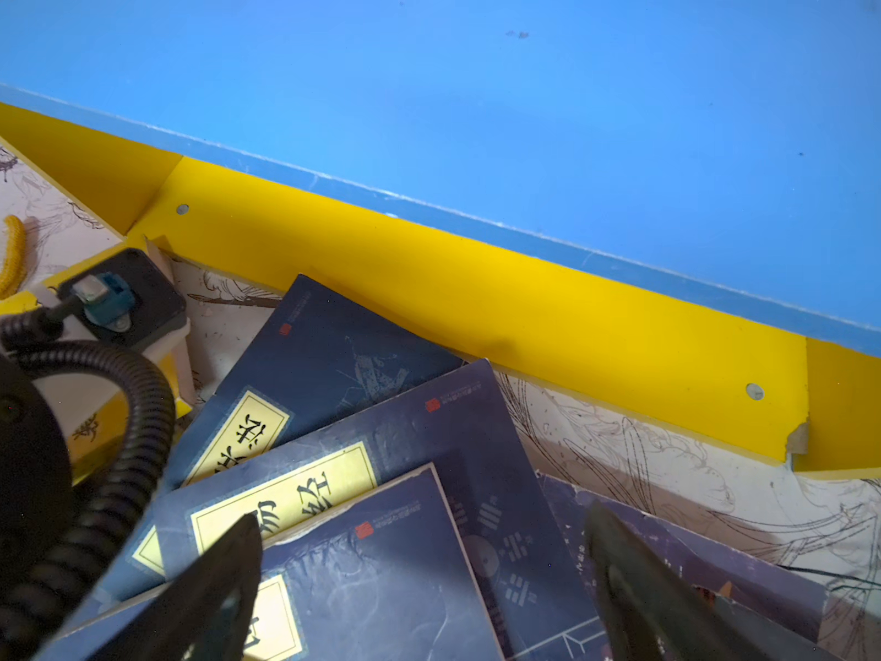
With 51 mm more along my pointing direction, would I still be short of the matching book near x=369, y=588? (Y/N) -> N
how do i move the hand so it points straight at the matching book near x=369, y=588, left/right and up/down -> left by 25 mm and down by 83 mm
